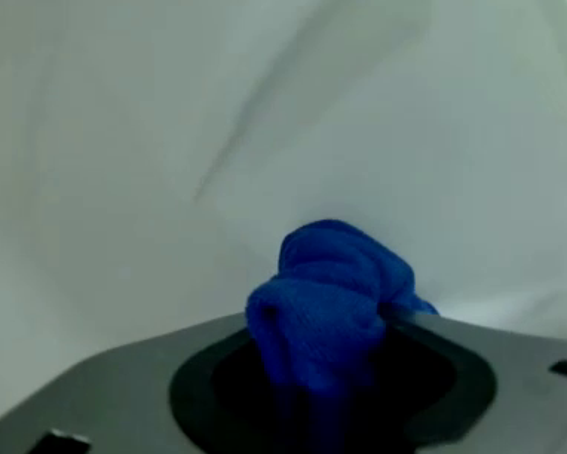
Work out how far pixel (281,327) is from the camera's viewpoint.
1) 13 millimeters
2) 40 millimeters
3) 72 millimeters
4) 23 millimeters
3
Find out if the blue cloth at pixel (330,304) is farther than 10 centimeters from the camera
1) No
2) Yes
1
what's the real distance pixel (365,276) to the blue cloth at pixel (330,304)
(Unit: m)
0.023 meters.
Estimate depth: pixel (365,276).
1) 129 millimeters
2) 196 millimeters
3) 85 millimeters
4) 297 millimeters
3
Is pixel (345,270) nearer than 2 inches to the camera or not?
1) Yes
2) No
2
